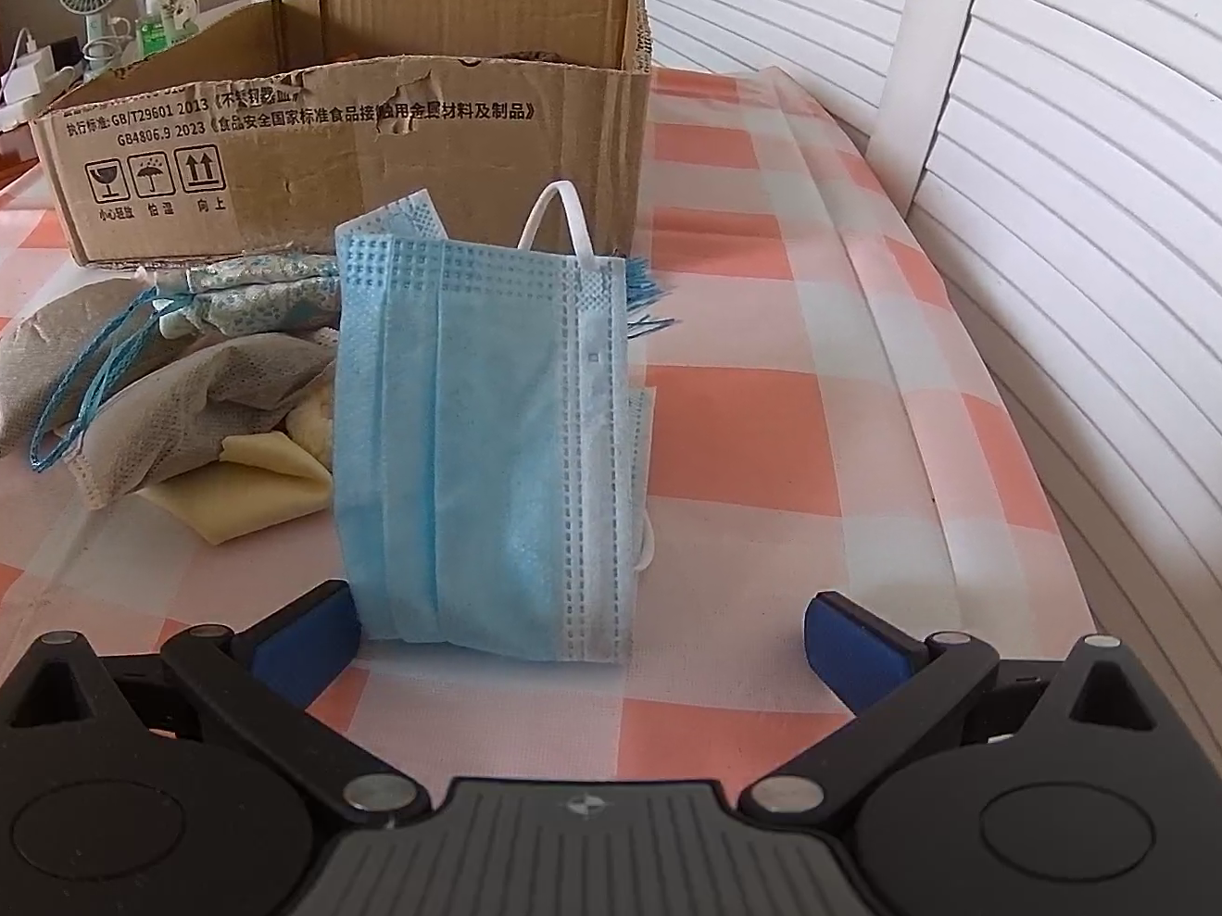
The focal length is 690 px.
Question: Comparing the yellow cloth at column 261, row 482 with the light blue face mask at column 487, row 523, which is smaller in real life?
Answer: yellow cloth

Question: Tell me the move, in the camera's own directions (left/right, up/down, forward/back), that brings the light blue face mask at column 487, row 523 to where the yellow cloth at column 261, row 482 is. I need it in cm. A rough figure will do. Positive means right and down and forward.
Answer: -6, -1, +2

